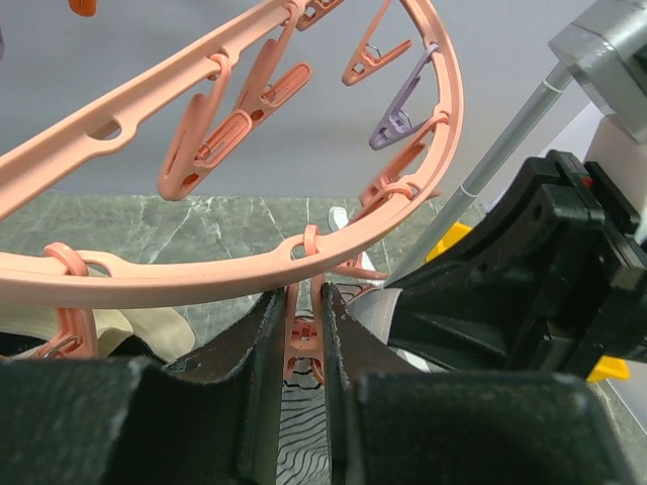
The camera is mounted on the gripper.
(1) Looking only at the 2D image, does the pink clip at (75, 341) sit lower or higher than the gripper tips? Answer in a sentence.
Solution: In the 2D image, the pink clip at (75, 341) appears lower than the gripper tips.
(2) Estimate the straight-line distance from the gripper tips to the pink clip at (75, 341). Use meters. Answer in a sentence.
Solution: Right now, the pink clip at (75, 341) is 0.079 metres from the gripper tips.
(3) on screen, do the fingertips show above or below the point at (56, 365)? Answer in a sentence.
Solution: The fingertips appear above the point at (56, 365) in the photo.
